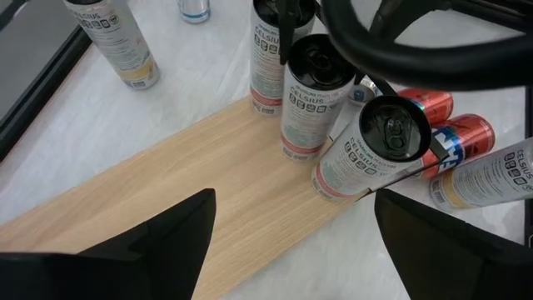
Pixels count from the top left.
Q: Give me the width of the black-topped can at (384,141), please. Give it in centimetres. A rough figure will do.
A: 5 centimeters
